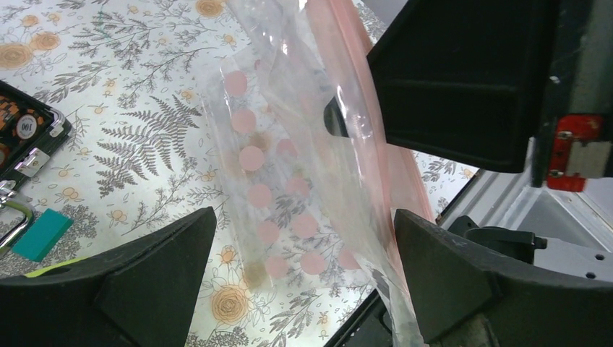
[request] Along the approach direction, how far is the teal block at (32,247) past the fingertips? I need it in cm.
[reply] 6.5 cm
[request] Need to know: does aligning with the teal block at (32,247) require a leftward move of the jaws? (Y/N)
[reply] Y
